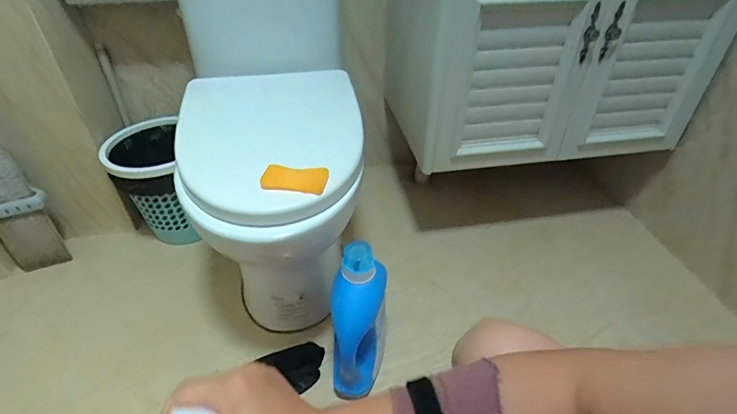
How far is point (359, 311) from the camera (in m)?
0.731
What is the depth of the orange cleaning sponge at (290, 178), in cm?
64.3
